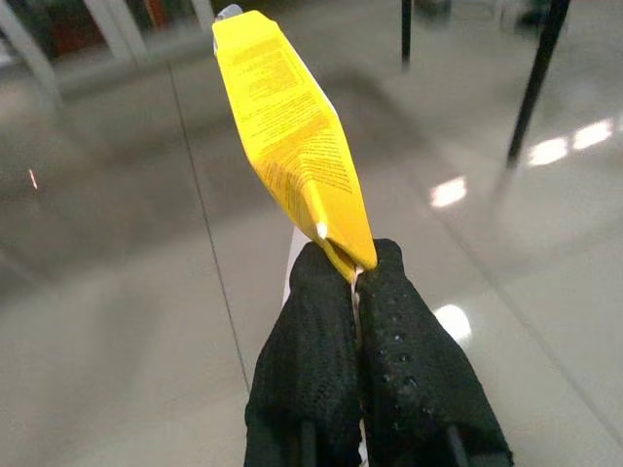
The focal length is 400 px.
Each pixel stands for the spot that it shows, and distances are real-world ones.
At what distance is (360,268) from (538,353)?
800 mm

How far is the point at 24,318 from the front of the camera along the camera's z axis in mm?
952

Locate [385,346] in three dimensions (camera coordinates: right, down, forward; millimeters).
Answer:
(12, 18, 63)

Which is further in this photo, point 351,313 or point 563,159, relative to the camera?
point 563,159

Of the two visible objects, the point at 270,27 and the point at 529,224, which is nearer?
the point at 270,27

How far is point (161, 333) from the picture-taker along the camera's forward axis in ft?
2.855

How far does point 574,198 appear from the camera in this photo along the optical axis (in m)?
0.910

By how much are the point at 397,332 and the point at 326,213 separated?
32 millimetres

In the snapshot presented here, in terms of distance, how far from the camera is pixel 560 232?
870 mm

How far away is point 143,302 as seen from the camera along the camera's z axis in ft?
3.022

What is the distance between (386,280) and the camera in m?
0.076

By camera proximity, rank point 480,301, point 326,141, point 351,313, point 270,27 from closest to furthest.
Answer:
1. point 351,313
2. point 326,141
3. point 270,27
4. point 480,301

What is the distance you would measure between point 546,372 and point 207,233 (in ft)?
2.626

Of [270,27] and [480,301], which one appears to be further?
[480,301]

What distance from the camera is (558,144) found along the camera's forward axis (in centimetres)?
101.3

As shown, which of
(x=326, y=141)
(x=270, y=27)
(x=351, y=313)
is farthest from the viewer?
(x=270, y=27)

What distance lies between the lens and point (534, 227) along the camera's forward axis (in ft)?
2.902

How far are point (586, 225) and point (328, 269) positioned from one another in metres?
0.997

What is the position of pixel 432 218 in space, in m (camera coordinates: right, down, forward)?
(0.284, -0.037, 0.937)

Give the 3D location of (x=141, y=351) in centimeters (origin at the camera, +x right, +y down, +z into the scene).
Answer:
(-37.2, 25.5, 85.2)

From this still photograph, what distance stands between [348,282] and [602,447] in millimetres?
796

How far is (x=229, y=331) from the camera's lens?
2.793ft

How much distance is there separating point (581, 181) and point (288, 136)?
1.051 meters
